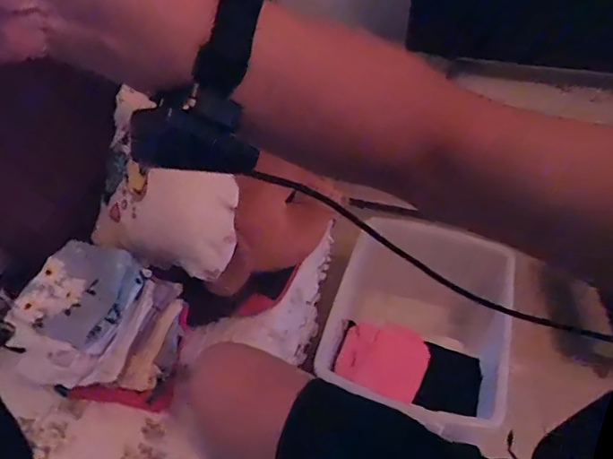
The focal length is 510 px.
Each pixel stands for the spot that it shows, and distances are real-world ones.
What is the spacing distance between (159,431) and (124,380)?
0.10 metres

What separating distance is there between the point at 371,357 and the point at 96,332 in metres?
0.67

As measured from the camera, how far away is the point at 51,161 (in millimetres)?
787

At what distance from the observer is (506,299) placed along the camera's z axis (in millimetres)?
1205

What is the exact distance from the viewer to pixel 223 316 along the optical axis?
90.5cm

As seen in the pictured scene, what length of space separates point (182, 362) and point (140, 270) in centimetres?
16.8

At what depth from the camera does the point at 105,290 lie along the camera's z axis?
76.9 cm

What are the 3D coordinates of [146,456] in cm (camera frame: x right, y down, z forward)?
(-23.4, 33.3, 74.5)

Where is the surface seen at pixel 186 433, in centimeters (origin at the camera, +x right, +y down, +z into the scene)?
(-18.2, 31.1, 77.4)

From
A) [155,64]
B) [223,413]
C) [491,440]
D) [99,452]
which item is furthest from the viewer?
[491,440]

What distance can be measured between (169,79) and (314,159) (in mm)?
124

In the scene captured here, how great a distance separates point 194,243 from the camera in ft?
2.65

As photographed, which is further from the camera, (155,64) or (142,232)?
(142,232)

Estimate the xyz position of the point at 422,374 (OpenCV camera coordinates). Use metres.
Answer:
(0.266, 0.332, 1.166)

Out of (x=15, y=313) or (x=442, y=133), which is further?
(x=15, y=313)

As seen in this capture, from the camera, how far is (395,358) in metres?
1.18

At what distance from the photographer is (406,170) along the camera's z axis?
1.287 ft

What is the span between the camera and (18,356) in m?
0.78

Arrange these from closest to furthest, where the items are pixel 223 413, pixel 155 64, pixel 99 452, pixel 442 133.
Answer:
pixel 155 64 < pixel 442 133 < pixel 223 413 < pixel 99 452

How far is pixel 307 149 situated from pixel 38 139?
57.2 cm

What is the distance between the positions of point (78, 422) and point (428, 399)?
2.474 ft

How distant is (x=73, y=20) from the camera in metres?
0.24
